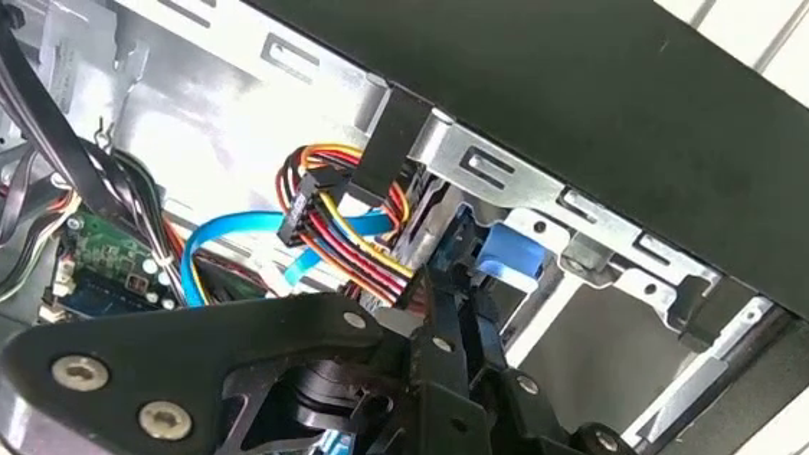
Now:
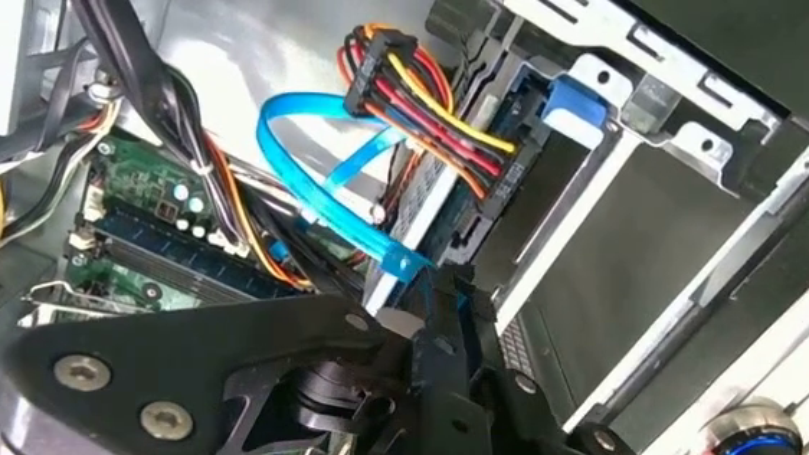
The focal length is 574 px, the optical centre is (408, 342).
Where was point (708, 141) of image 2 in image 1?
[652, 286]
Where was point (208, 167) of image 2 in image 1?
[167, 258]
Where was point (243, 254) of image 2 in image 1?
hidden
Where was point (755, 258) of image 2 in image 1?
[700, 402]
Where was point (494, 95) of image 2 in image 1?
[432, 232]
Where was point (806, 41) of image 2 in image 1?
[739, 211]
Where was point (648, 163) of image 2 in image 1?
hidden
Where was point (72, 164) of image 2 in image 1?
[42, 239]
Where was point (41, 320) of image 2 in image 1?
hidden
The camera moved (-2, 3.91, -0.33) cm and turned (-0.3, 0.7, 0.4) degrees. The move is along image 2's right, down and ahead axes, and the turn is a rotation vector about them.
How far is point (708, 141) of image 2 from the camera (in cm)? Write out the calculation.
In image 1: (652, 286)
Lens distortion: small
With the camera's turn undone = (652, 286) rotated by (0.3, -0.7, -0.4) degrees = (643, 282)
Parallax in y = 282 - 141 = 141 px
Pixels from centre = 282 - 342 = -60 px
Depth = (focal length * move down - pixels from centre * move ahead) / parallax = (574 * 3.91 - (-60) * (-0.33)) / 141 = (2244.34 - 19.8) / 141 = 2224.54 / 141 = 15.8 cm
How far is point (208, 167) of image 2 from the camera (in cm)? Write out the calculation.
In image 1: (167, 258)
Lens distortion: small
With the camera's turn undone = (167, 258) rotated by (0.3, -0.7, -0.4) degrees = (158, 256)
Parallax in y = 256 - 167 = 89 px
Pixels from centre = 256 - 342 = -86 px
Depth = (focal length * move down - pixels from centre * move ahead) / parallax = (574 * 3.91 - (-86) * (-0.33)) / 89 = (2244.34 - 28.38) / 89 = 2215.96 / 89 = 24.9 cm
